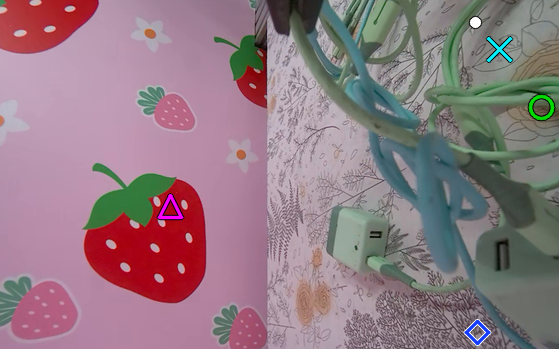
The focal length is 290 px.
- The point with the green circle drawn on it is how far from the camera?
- 13.3 centimeters, roughly.
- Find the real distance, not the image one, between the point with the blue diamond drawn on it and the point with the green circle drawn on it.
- approx 11.3 centimeters
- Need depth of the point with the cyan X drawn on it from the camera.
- Its depth is about 15.6 centimeters.
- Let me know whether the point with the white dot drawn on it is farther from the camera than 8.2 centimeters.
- yep
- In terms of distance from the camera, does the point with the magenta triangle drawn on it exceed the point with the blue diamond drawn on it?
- yep
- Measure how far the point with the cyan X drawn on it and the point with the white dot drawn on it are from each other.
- Just about 2.6 centimeters.
